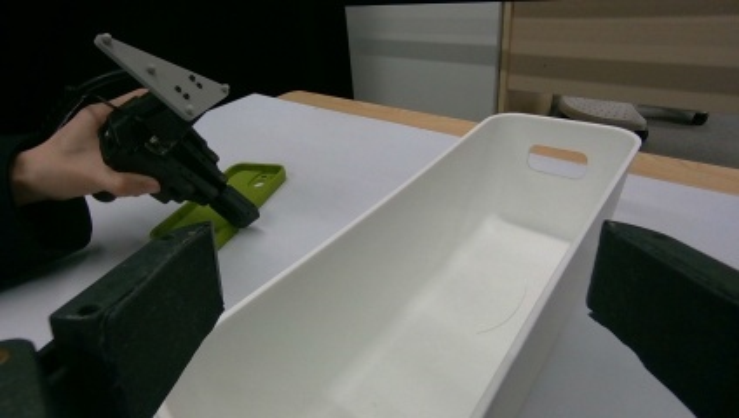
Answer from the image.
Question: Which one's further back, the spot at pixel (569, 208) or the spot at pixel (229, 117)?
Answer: the spot at pixel (229, 117)

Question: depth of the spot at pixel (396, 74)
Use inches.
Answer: approx. 65.9 inches

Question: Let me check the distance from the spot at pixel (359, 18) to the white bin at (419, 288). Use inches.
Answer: approx. 62.9 inches

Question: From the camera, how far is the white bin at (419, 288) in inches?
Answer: approx. 10.3 inches

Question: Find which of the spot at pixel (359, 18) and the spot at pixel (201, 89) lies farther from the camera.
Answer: the spot at pixel (359, 18)

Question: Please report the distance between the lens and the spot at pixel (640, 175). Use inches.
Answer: approx. 15.1 inches

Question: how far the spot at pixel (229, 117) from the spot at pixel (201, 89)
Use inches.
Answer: approx. 15.1 inches

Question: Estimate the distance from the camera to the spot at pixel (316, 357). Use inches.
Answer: approx. 7.8 inches

